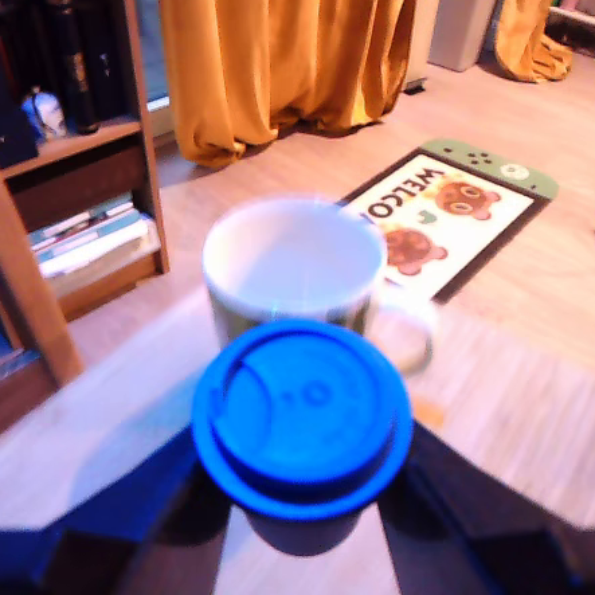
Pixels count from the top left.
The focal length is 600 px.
How far should the jaws open to grab the dark blue coffee capsule in cm? -> around 3.6 centimetres
Which one is farther, camera-wise: the dark blue coffee capsule or the white coffee cup? -> the white coffee cup
distance the welcome mat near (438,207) and the dark blue coffee capsule near (302,414)
I need it in cm. -> around 171.8 centimetres
